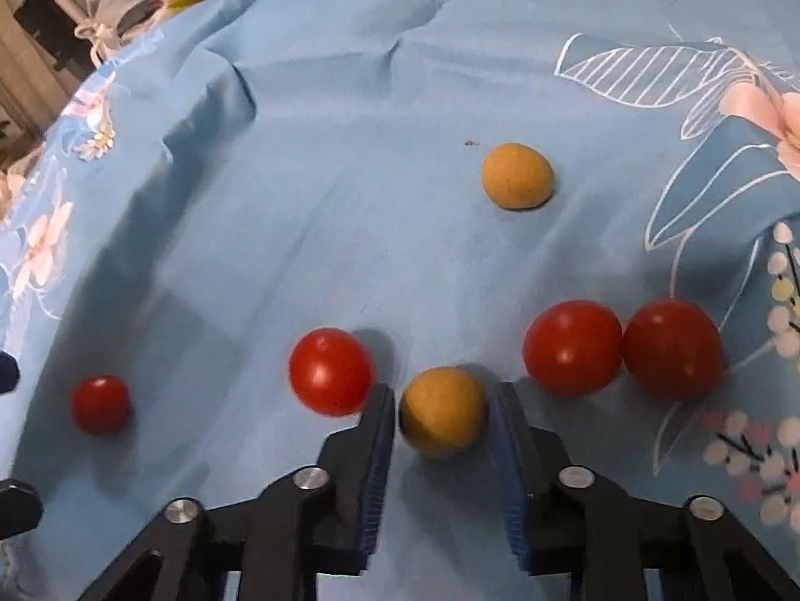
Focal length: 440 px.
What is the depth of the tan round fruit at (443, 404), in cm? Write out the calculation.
Actual span ≈ 2.5 cm
Opposite edges: (443, 367), (443, 457)
Span in the image = 457 − 367 = 90 px
Depth = focal length × actual span / span in the image = 440 × 2.5 / 90 = 12.2 cm
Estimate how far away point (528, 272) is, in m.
0.154
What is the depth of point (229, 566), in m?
0.064
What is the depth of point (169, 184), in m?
0.195
